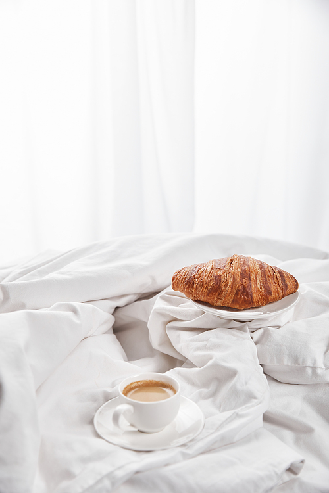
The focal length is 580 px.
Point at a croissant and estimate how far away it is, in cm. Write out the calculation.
Location: (234, 282)
Opposite edges: (172, 280), (297, 284)
Apparent span = √((297 − 172)² + (284 − 280)²) = 125 px
Physical span ≈ 16.4 cm
Depth = focal length × physical span ÷ apparent span = 580 × 16.4 ÷ 125 = 76.1 cm
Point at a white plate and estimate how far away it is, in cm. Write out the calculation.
Location: (252, 312)
Opposite edges: (198, 307), (294, 305)
Apparent span = √((294 − 198)² + (307 − 305)²) = 96 px
Physical span ≈ 12.3 cm
Depth = focal length × physical span ÷ apparent span = 580 × 12.3 ÷ 96 = 74.3 cm
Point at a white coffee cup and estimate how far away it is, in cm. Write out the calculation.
Location: (144, 403)
Opposite edges: (112, 421), (179, 384)
Apparent span = √((179 − 112)² + (421 − 384)²) = 77 px
Physical span ≈ 7.8 cm
Depth = focal length × physical span ÷ apparent span = 580 × 7.8 ÷ 77 = 58.8 cm
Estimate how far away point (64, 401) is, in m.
0.67
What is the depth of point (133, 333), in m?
0.89
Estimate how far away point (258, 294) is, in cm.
73.6
